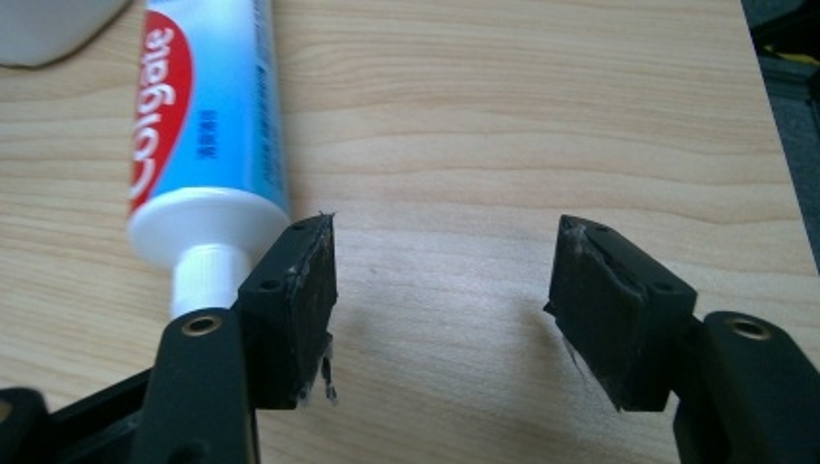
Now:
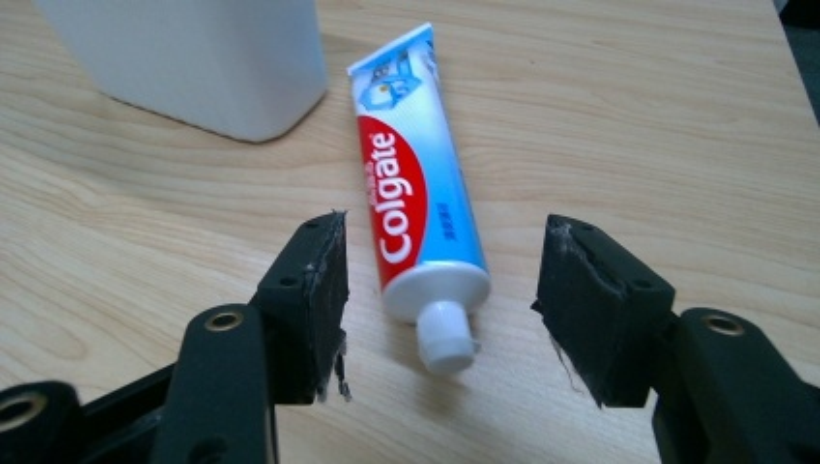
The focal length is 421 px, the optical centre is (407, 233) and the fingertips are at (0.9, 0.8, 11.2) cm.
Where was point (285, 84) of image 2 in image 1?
out of view
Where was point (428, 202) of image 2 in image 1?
[189, 110]
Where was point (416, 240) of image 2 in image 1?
[160, 163]
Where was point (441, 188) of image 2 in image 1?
[215, 90]
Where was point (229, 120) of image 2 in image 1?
out of view
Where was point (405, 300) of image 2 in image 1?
[153, 245]
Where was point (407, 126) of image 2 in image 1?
[192, 15]
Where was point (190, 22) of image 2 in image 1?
out of view
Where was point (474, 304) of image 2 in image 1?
[264, 243]
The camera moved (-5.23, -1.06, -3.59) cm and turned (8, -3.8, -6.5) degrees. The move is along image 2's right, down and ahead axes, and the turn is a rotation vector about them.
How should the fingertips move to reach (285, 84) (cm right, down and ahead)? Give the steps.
Same point in image 1: out of view, so can't triangulate
Depth by eye ≈ 21.0 cm
Right of the camera = (x - centre x) * depth / focal length = (285 - 407) * 21.0 / 421 = -6.1 cm
Down from the camera = (y - centre y) * depth / focal length = (84 - 233) * 21.0 / 421 = -7.4 cm
From the fingertips = (right, down, depth) - fingertips = (-6.1, -7.4, 21.0) - (0.9, 0.8, 11.2) = (-7.0, -8.2, 9.8) cm
Would closing now pinch that exact spot? no
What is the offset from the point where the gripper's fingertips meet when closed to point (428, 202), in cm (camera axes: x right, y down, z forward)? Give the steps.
Same point in image 1: (189, 110)
Lens distortion: small
Without the rotation = (189, 110) rotated by (-8, 3.8, 6.5) degrees = (241, 154)
Disparity in x = 241 - 428 = -187 px
Pixels from centre = 241 - 407 = -166 px
Depth = (focal length * move right - pixels from centre * move ahead) / disparity = (421 * (-5.23) - (-166) * (-3.59)) / (-187) = (-2201.83 - 595.94) / (-187) = -2797.77 / (-187) = 15.0 cm
Right of the camera = (x - centre x) * depth / focal length = (428 - 407) * 15.0 / 421 = 0.7 cm
Down from the camera = (y - centre y) * depth / focal length = (202 - 233) * 15.0 / 421 = -1.1 cm
From the fingertips = (right, down, depth) - fingertips = (0.7, -1.1, 15.0) - (0.9, 0.8, 11.2) = (-0.2, -1.9, 3.8) cm
Would closing now pinch that exact spot? no
